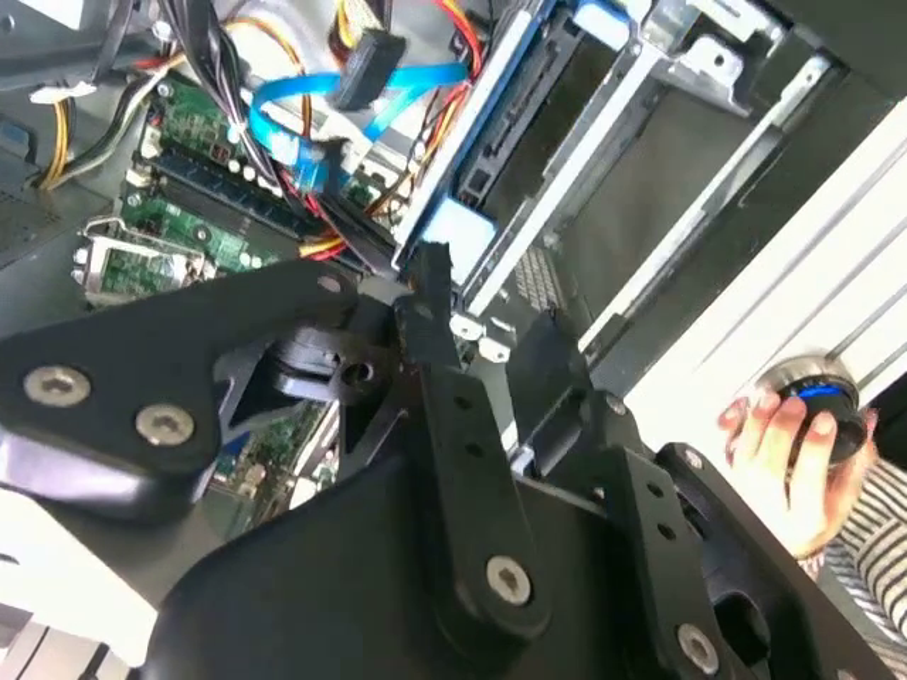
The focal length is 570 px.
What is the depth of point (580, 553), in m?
0.08
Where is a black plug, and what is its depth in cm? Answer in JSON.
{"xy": [373, 64], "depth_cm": 15.2}
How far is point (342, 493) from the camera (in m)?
0.07
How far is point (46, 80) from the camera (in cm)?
21.0
